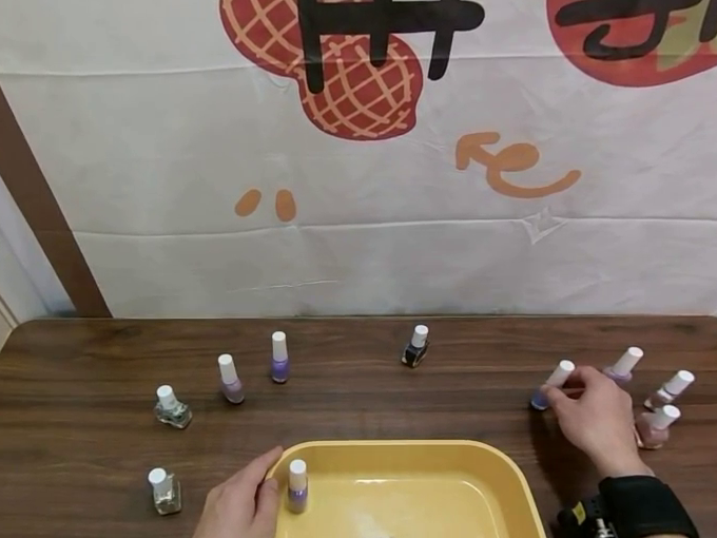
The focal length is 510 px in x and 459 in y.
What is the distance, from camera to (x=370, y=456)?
1.749 feet

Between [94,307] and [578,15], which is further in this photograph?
[94,307]

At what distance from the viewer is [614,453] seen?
18.20 inches

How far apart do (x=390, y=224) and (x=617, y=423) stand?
0.327 meters

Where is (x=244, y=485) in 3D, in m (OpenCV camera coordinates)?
(-0.094, 0.199, 0.401)

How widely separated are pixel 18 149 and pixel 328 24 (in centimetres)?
32.8

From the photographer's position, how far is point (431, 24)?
17.90 inches

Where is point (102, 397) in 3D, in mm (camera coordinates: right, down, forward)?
(-307, 171, 575)

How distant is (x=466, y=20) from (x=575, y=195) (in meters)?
0.261

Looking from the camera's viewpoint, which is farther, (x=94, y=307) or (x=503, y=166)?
(x=94, y=307)

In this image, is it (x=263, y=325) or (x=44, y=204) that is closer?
(x=44, y=204)

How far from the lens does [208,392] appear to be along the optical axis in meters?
0.591

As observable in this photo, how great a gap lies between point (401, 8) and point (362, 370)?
1.432 feet

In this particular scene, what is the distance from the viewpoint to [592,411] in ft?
1.643

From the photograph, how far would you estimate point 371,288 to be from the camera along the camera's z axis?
27.66 inches

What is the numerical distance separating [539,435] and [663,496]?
17.0 cm

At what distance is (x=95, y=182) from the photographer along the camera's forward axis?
0.507 meters

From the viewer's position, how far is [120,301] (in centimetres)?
65.3

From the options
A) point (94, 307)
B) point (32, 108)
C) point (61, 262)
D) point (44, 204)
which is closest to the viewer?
point (32, 108)

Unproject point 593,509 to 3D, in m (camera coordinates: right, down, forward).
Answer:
(0.204, 0.234, 0.450)

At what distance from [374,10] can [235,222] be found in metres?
0.268

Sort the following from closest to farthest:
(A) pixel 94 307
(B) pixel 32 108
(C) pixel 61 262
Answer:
(B) pixel 32 108 < (C) pixel 61 262 < (A) pixel 94 307

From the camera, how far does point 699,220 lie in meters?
0.645
